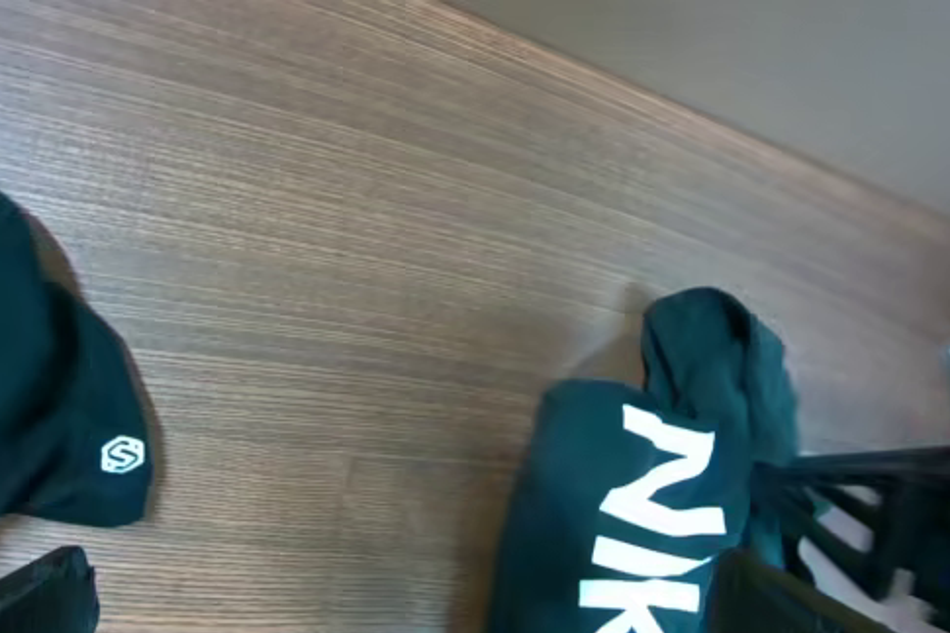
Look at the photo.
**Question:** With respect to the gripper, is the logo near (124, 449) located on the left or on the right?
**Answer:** The logo near (124, 449)? left.

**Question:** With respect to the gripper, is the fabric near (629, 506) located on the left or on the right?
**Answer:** The fabric near (629, 506)? right.

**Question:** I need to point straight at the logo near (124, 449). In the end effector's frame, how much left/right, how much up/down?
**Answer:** Aligning the claw with the logo near (124, 449) in the gripper's own frame takes 5.0 in to the left and 3.6 in down.

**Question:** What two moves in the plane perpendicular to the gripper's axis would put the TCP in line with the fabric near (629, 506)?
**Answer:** It's 4.7 in to the right and 5.9 in down in the gripper's frame.

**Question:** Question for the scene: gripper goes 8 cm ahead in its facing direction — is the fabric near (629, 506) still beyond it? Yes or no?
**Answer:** Yes

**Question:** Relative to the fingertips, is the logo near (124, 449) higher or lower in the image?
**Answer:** In the image, the logo near (124, 449) appears higher than the fingertips.

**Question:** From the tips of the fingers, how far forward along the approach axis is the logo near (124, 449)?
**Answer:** 6.6 in more.

